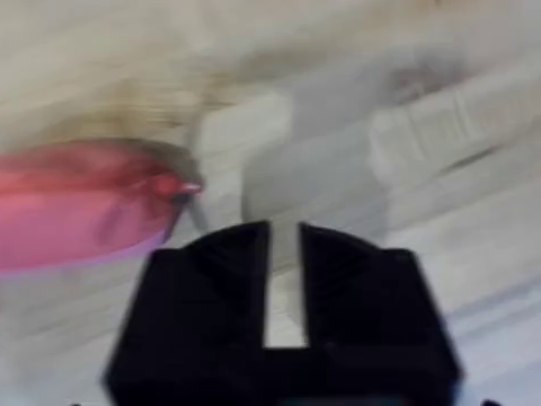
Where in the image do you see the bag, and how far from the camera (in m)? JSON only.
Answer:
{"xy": [36, 214], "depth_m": 0.248}

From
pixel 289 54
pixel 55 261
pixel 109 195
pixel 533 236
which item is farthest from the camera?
pixel 533 236

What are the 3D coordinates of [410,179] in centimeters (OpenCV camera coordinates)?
(11.1, -1.8, 32.4)

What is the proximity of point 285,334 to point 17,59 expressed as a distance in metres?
0.29

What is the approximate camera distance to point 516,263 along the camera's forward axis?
33.4 centimetres

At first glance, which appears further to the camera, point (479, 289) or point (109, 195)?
point (479, 289)

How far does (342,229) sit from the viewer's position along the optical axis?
32.9 cm

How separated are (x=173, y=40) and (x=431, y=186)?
0.748 feet

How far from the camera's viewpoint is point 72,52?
1.004 feet

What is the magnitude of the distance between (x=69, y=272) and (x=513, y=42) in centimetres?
38.9

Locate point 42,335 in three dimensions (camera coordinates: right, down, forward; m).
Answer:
(-0.184, 0.107, 0.338)

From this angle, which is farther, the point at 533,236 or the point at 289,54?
the point at 533,236

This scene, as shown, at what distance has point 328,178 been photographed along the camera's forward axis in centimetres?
32.3

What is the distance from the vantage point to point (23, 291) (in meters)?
0.33

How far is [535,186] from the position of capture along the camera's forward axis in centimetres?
32.6

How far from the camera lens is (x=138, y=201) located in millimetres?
261

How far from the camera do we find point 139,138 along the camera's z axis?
0.32 metres

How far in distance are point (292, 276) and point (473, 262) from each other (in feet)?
0.49
